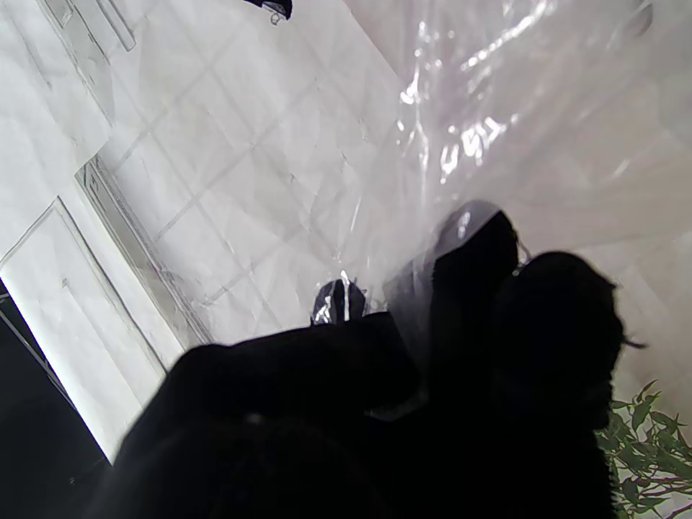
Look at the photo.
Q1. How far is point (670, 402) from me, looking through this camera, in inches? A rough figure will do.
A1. Around 15 inches.

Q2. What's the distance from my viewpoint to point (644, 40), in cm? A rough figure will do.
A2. Around 33 centimetres.

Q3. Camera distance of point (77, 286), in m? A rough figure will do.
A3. Around 0.60 metres.

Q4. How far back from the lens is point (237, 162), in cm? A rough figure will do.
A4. Around 50 centimetres.

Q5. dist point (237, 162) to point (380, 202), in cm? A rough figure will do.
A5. Around 19 centimetres.

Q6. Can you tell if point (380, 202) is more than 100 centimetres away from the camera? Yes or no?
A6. No.

